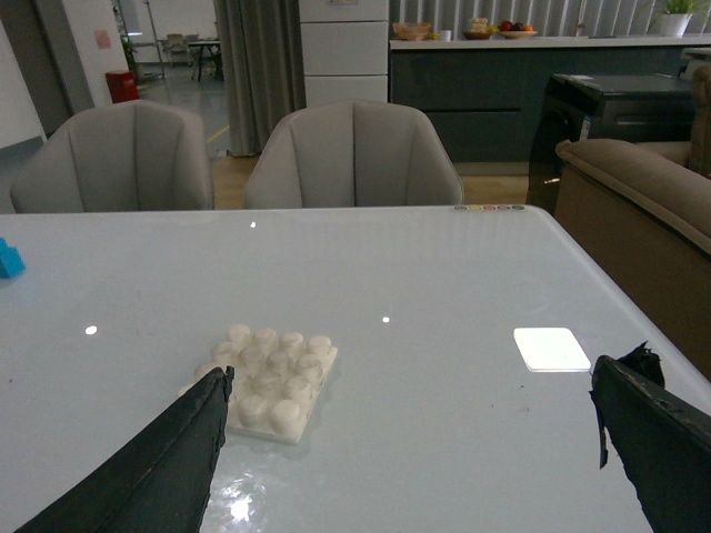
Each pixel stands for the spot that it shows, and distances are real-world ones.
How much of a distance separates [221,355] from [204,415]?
403 mm

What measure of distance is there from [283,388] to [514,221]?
57.4 cm

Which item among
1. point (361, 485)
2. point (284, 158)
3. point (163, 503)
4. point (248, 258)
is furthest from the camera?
point (284, 158)

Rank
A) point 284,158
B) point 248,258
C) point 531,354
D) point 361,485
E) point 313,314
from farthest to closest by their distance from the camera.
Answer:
point 284,158 → point 248,258 → point 313,314 → point 531,354 → point 361,485

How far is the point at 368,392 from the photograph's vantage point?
45.5 centimetres

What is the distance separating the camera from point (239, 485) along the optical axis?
1.195 feet

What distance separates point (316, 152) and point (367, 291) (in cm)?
49.4

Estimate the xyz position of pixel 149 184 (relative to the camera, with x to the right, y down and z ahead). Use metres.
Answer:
(-0.511, -0.216, 1.089)

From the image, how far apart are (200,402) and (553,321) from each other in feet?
1.799

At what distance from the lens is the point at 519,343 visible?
0.518m

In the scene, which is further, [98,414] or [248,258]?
[248,258]

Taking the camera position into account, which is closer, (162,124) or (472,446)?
(472,446)

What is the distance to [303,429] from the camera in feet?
1.361

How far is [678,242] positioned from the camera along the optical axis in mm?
1018

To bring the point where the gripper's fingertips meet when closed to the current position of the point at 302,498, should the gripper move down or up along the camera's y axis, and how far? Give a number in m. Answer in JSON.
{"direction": "down", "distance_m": 0.160}

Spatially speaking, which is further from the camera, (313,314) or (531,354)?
(313,314)

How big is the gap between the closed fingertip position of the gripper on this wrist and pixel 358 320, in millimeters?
468

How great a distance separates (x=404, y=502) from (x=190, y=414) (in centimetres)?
32.0

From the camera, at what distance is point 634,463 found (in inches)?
3.40

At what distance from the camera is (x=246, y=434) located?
41.0 centimetres

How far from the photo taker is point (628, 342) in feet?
1.692

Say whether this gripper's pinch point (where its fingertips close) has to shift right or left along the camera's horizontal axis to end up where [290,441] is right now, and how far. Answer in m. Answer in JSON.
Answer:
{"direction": "left", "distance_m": 0.068}

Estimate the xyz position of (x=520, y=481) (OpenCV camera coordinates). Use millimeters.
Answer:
(137, 174, 365)

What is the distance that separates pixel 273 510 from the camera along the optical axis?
13.64 inches

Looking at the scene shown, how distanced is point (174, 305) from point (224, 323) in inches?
3.52

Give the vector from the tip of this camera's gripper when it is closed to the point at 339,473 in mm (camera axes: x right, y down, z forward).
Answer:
(-22, 149, 273)

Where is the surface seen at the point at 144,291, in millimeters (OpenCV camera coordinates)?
(-302, 28, 631)
